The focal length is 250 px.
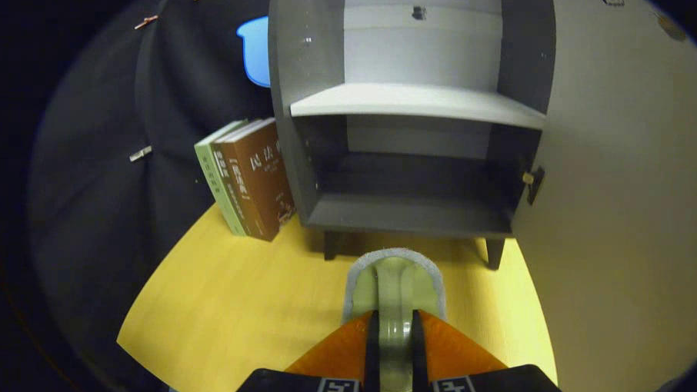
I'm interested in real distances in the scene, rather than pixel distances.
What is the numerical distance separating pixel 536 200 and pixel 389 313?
0.260m

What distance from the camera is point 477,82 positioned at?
444mm

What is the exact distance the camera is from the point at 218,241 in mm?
562

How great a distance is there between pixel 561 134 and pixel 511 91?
0.212 m

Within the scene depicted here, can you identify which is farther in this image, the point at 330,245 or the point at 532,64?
the point at 330,245

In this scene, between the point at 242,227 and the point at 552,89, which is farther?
the point at 242,227

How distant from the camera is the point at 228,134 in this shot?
0.437m

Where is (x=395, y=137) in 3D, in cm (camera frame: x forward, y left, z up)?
(58.1, -10.8, 16.0)

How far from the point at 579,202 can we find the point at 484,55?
431 mm

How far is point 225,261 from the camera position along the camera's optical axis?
49.9cm

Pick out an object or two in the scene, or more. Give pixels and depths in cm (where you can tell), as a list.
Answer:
- yellow wooden table (243, 310): 38.1 cm
- pale green cup (394, 287)
- small latch (532, 181): 26.1 cm
- grey cabinet (408, 214): 38.7 cm
- cabinet door (636, 194)

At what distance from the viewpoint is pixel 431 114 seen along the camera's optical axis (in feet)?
0.902

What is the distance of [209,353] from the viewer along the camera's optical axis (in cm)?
29.9

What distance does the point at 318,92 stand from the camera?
0.382 m

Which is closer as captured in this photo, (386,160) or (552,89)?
(552,89)

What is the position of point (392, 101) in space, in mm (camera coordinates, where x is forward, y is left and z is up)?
(292, -50, 137)

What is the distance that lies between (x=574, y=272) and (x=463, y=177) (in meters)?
0.335

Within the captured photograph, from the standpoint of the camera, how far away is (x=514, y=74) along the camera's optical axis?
32.7 cm
